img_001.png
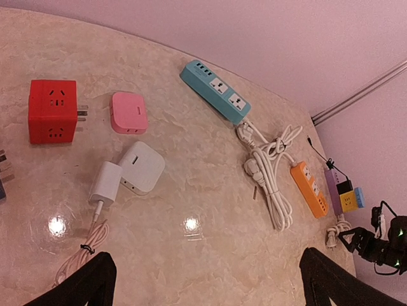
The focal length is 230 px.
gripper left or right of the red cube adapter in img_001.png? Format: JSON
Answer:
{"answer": "right"}
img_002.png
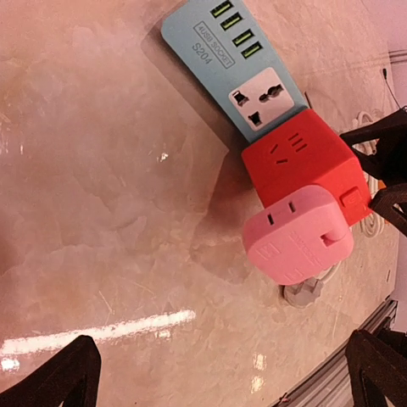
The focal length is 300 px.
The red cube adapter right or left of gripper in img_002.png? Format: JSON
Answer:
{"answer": "right"}
